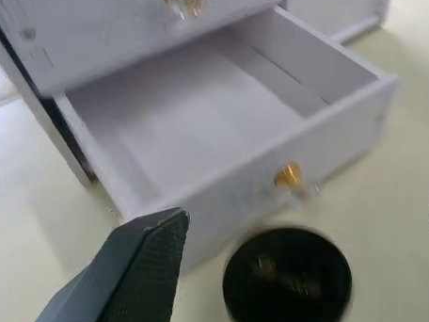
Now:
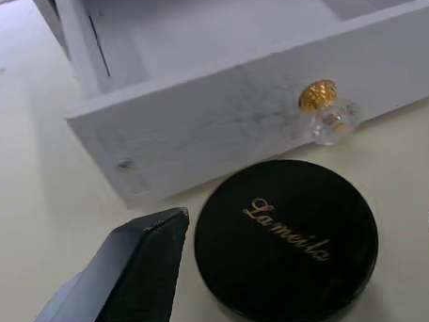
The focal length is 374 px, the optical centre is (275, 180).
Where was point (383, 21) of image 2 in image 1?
[326, 119]
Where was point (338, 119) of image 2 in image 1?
[307, 192]
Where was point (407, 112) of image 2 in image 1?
[349, 167]
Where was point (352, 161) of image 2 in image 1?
[318, 214]
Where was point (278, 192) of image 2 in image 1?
[280, 254]
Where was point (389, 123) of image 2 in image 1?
[338, 178]
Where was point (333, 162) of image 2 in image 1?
[304, 217]
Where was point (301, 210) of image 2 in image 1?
[299, 264]
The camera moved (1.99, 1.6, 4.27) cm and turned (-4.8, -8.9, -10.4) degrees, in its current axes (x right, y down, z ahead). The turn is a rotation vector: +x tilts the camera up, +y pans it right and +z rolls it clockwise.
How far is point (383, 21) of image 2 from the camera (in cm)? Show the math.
Same point in image 1: (326, 119)
Lens distortion: small
With the camera's turn undone = (326, 119) rotated by (4.8, 8.9, 10.4) degrees = (402, 100)
Shift in y = 100 - 21 = 79 px
Pixels from centre = 100 - 180 = -80 px
Depth = (focal length * move down - pixels from centre * move ahead) / shift = (374 * 1.6 - (-80) * 4.27) / 79 = (598.4 - (-341.6)) / 79 = 940 / 79 = 11.9 cm
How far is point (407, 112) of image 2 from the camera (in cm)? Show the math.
Same point in image 1: (349, 167)
Lens distortion: small
With the camera's turn undone = (349, 167) rotated by (4.8, 8.9, 10.4) degrees = (416, 154)
Shift in y = 154 - 112 = 42 px
Pixels from centre = 154 - 180 = -26 px
Depth = (focal length * move down - pixels from centre * move ahead) / shift = (374 * 1.6 - (-26) * 4.27) / 42 = (598.4 - (-111.02)) / 42 = 709.42 / 42 = 16.9 cm
